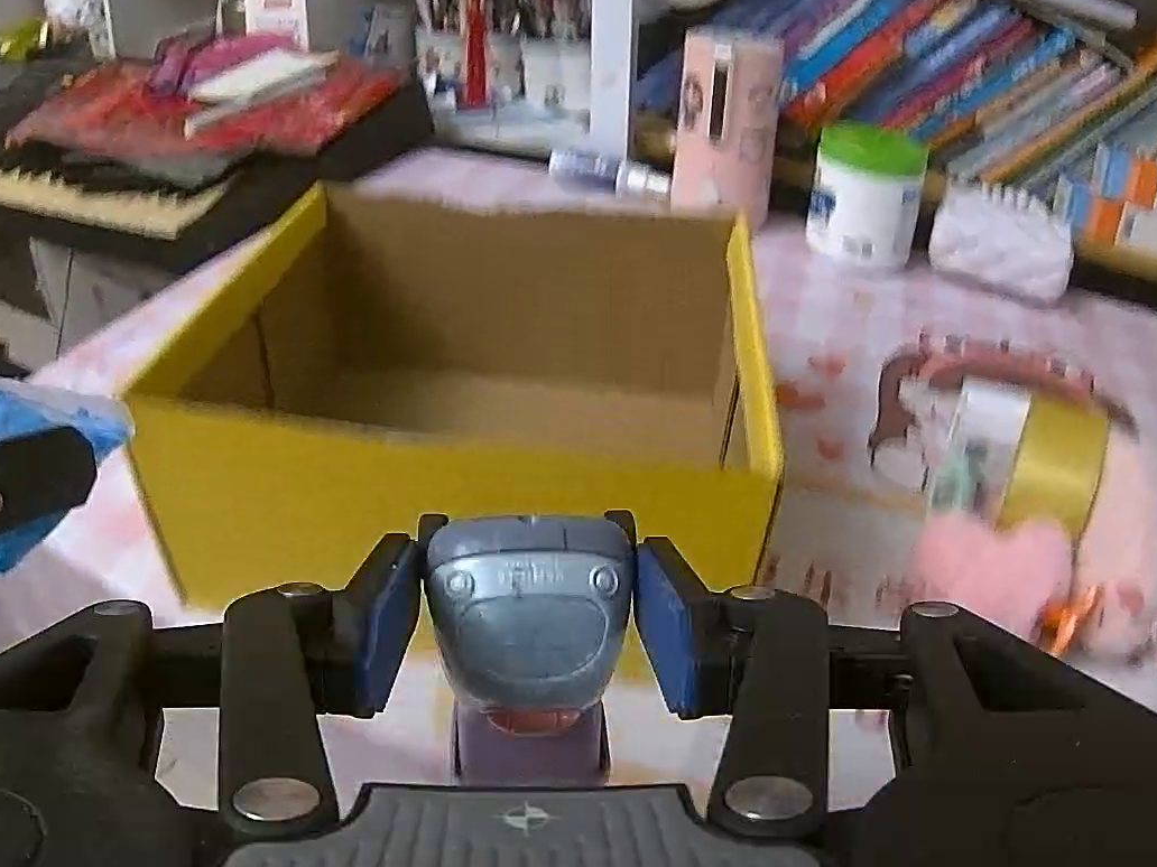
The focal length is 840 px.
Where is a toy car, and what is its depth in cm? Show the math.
Position in the image: (524, 616)
Endpoints: (438, 650), (621, 650)
Span in the image = 621 - 438 = 183 px
True span ≈ 2.7 cm
Depth = focal length × true span / span in the image = 840 × 2.7 / 183 = 12.4 cm
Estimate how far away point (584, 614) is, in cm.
11.4
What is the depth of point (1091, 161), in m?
0.650
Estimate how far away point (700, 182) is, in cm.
68.8
